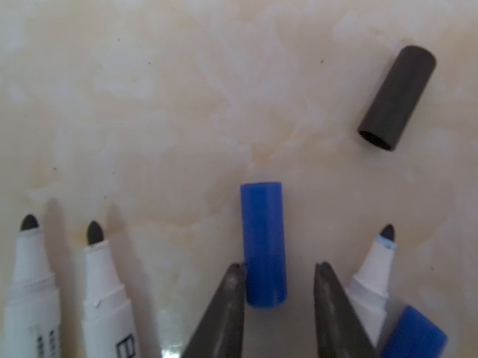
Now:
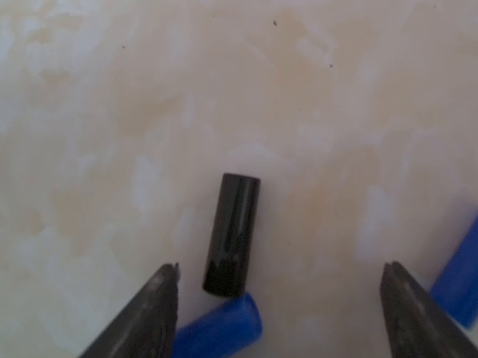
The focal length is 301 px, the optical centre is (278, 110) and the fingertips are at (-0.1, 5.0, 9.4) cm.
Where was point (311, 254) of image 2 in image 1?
[452, 82]
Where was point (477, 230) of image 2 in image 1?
out of view
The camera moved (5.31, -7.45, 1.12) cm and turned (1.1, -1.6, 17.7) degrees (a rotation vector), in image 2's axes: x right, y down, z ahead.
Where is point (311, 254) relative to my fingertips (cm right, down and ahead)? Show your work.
Match in image 1: (452, 82)
Lens distortion: small
Without the rotation = (452, 82) rotated by (-1.1, 1.6, -17.7) degrees = (446, 34)
Parallax in y = 34 - 254 = -220 px
Pixels from centre = 34 - 110 = -76 px
Depth = (focal length * move down - pixels from centre * move ahead) / parallax = (301 * (-7.45) - (-76) * 1.12) / (-220) = (-2242.45 - (-85.12)) / (-220) = -2157.33 / (-220) = 9.8 cm
Right of the camera ≈ 1.1 cm
Down from the camera ≈ 4.4 cm
Offset = (right, down, depth) - fingertips = (1.1, 4.4, 9.8) - (-0.1, 5.0, 9.4) = (1.2, -0.6, 0.4) cm
Between the fingers? maybe
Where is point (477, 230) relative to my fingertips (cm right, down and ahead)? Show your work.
Match in image 1: out of view, so can't triangulate
Depth by eye ≈ 9.4 cm
Right of the camera ≈ 6.2 cm
Down from the camera ≈ 3.5 cm
Offset = (right, down, depth) - fingertips = (6.2, 3.5, 9.4) - (-0.1, 5.0, 9.4) = (6.3, -1.5, 0.0) cm
Between the fingers? no
